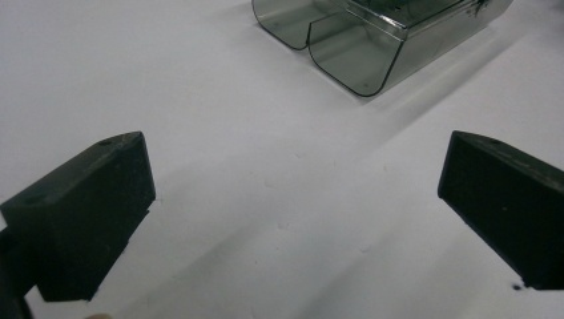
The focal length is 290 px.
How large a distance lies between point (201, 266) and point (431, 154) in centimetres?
13.2

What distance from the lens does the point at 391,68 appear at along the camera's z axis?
0.519ft

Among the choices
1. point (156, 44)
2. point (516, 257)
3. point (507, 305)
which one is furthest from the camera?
point (156, 44)

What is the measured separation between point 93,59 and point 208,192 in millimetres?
126

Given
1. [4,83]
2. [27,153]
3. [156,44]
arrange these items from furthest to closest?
[156,44], [4,83], [27,153]

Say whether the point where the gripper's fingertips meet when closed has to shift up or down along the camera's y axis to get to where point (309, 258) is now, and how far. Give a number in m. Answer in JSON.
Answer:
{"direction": "down", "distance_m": 0.045}

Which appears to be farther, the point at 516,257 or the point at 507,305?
the point at 507,305

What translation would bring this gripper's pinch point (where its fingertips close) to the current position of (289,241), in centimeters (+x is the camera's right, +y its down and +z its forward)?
(-0.2, 3.9, 1.5)

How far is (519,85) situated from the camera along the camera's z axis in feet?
0.684

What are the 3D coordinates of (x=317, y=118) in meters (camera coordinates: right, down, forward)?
(0.020, -0.024, 0.169)

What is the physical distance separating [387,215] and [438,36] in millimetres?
120

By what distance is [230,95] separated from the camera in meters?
0.174

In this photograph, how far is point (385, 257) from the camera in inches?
4.83

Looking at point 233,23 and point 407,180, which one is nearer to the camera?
point 407,180

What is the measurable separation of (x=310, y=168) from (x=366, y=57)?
7.3 centimetres

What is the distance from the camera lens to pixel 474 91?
200mm

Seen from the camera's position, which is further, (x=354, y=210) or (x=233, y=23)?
(x=233, y=23)

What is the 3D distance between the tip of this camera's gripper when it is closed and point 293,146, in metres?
0.047

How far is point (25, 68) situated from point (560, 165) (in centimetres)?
31.8

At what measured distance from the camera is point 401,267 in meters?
0.120

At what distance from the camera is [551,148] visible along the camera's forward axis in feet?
0.567

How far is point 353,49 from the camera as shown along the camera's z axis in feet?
0.551

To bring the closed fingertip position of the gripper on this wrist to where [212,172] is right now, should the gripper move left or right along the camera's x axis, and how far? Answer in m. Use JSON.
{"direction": "left", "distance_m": 0.039}

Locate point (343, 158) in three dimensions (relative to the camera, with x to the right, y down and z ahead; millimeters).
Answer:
(32, -1, 153)

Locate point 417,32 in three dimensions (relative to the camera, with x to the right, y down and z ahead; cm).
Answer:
(7.0, -6.6, 14.9)

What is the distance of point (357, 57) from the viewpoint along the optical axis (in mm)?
169

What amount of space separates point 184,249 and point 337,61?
14.0 cm
